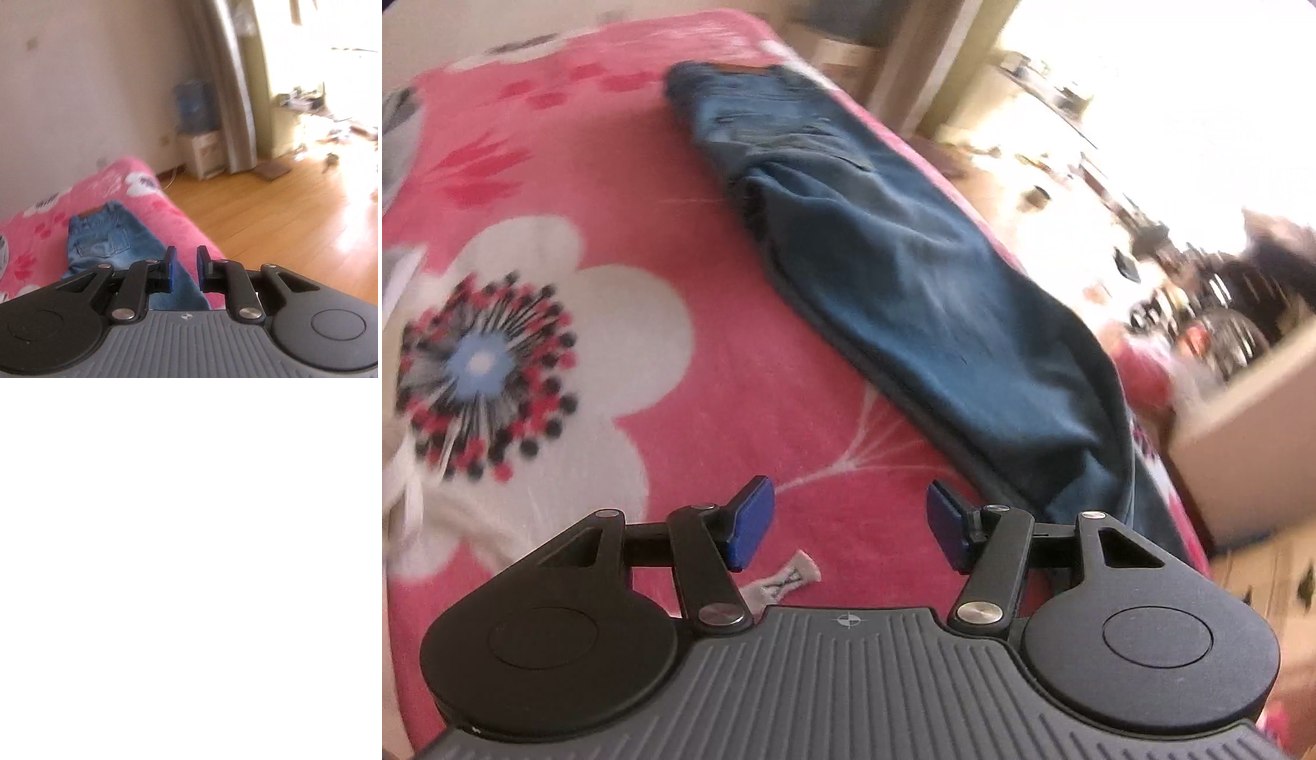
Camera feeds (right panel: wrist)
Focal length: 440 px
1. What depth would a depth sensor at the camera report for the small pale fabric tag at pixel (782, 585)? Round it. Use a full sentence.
The small pale fabric tag at pixel (782, 585) sits 19 cm from the camera.
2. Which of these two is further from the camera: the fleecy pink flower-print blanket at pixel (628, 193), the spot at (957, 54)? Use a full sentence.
Of the fleecy pink flower-print blanket at pixel (628, 193) and the spot at (957, 54), the one sitting further away is the spot at (957, 54).
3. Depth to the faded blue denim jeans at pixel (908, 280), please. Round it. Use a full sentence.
The faded blue denim jeans at pixel (908, 280) appears at a camera distance of 28 cm.
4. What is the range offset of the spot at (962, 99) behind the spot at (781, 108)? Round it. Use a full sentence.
The spot at (962, 99) sits deeper in the scene than the spot at (781, 108), by 111 cm.
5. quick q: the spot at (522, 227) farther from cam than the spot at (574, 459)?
yes
